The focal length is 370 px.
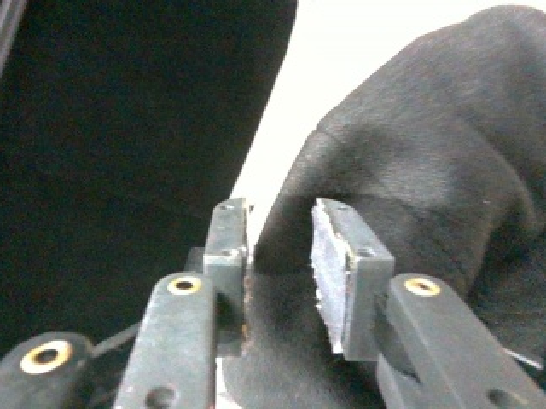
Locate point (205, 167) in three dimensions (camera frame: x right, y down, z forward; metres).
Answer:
(-0.223, -0.121, 1.214)

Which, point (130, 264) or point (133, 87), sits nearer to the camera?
point (133, 87)

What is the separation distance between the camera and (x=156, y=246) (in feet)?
4.00

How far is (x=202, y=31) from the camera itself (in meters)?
1.06

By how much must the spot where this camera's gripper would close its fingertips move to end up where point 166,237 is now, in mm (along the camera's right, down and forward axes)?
(-361, 105, 1115)

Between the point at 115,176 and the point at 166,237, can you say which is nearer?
the point at 115,176

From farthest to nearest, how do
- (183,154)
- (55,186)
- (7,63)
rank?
(183,154)
(55,186)
(7,63)

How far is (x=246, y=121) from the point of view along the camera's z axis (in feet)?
4.03

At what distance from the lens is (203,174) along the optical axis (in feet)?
4.00

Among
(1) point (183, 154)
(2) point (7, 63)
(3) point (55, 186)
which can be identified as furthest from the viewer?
(1) point (183, 154)

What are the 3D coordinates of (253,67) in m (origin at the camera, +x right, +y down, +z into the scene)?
(-0.063, -0.436, 1.172)

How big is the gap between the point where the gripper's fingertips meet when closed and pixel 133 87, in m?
1.04

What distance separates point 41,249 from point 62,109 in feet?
1.35

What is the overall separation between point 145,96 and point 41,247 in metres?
0.54

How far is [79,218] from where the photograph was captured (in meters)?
1.06

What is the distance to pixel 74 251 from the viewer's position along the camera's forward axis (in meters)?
1.08

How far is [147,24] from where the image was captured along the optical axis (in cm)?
97.8

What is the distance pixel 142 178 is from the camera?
3.654 ft

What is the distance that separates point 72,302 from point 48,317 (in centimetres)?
8.3

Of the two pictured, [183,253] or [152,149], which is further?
[183,253]

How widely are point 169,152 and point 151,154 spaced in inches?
2.30

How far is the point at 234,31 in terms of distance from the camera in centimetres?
110.4

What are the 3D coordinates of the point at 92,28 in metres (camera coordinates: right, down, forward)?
(-0.461, -0.454, 0.916)

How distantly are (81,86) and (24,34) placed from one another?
16.3 centimetres

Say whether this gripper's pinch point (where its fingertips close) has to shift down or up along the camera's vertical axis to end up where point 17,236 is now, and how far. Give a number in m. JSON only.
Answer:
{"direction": "down", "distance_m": 0.082}

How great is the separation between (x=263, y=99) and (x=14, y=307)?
100.5 centimetres
